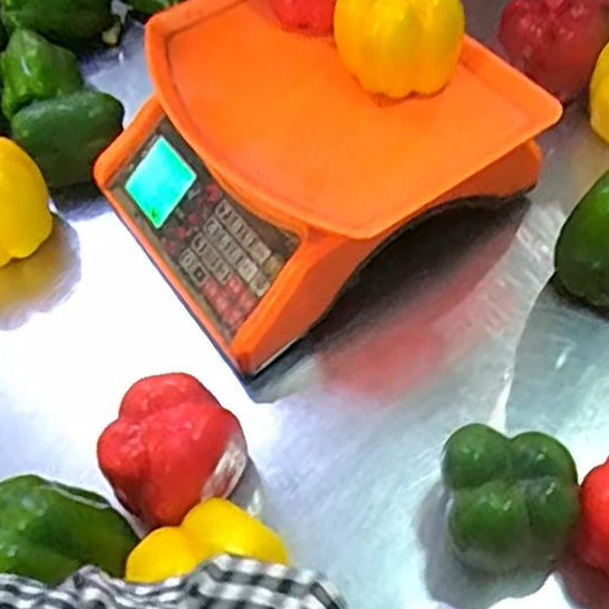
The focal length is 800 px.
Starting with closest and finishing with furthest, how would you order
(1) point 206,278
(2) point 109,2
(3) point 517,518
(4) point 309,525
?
(3) point 517,518 < (4) point 309,525 < (1) point 206,278 < (2) point 109,2

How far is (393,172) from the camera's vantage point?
21.69 inches

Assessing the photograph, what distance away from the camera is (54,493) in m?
0.452

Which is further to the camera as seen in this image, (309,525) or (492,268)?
(492,268)

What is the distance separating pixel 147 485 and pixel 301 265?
17.2 cm

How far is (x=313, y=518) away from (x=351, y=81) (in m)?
0.310

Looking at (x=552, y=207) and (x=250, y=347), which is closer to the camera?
(x=250, y=347)

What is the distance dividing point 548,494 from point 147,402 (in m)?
0.239

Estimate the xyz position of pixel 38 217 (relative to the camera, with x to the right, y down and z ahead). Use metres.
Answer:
(-0.215, -0.071, 0.653)

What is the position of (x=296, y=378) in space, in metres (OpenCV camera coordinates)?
(-0.006, 0.054, 0.599)

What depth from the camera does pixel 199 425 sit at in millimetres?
480

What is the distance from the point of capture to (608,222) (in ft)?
1.765

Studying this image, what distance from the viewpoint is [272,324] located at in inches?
22.11

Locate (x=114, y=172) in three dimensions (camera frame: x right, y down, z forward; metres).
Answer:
(-0.159, -0.111, 0.672)

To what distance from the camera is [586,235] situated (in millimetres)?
563

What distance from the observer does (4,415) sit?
2.004 feet

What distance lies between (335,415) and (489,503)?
16.4 centimetres

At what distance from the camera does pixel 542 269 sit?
62.9 centimetres

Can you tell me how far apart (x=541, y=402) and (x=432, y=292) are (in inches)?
4.75

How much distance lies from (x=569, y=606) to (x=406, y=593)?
0.102 m

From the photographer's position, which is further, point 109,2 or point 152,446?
point 109,2

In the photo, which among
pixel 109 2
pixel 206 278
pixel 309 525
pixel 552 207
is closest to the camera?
pixel 309 525

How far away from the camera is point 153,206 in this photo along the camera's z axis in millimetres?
643
